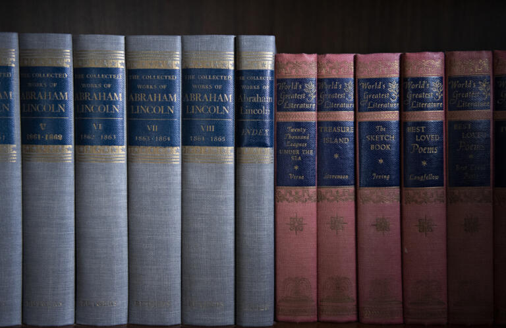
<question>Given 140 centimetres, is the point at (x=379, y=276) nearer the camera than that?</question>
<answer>yes</answer>
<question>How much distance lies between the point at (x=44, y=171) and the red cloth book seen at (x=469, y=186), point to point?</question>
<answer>35.1 centimetres</answer>
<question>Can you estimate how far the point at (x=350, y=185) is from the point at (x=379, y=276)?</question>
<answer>8.0 centimetres</answer>
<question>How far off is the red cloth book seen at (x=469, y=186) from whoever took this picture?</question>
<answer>60.5 centimetres</answer>
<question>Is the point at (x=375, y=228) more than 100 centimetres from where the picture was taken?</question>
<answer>no</answer>
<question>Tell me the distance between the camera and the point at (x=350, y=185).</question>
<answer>61.1 centimetres</answer>
